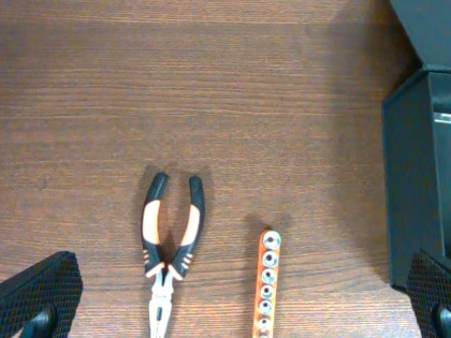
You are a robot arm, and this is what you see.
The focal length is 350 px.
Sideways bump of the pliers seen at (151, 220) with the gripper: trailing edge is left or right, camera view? right
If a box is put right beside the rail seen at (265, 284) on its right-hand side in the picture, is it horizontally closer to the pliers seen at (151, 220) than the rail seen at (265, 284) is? no
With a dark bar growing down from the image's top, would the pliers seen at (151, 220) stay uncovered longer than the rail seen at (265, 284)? no
